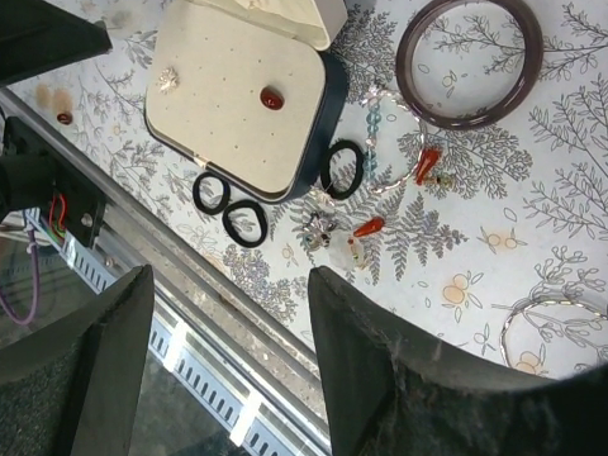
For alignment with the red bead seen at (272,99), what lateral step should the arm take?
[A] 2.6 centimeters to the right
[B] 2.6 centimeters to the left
A
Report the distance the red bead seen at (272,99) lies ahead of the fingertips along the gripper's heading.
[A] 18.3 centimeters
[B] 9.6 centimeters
A
